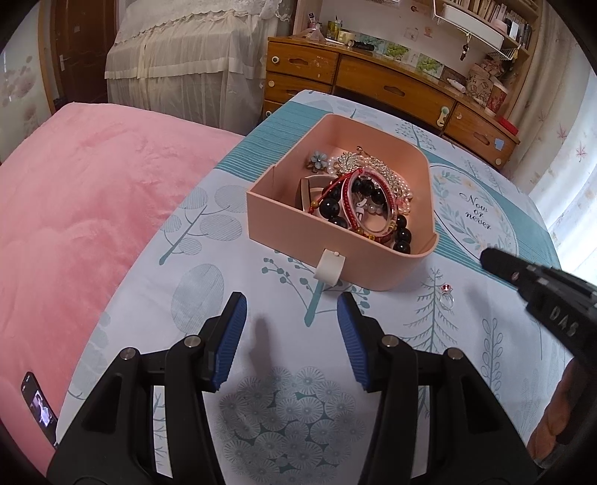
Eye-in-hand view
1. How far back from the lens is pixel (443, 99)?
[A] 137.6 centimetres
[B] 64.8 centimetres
B
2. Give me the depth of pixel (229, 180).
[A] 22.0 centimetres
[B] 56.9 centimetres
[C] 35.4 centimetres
A
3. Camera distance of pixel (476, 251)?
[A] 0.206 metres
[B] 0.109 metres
A
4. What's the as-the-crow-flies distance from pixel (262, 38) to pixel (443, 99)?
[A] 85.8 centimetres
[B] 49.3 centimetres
A
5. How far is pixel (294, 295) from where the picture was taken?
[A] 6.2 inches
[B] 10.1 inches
A
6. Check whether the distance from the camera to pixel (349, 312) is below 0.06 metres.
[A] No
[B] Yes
A
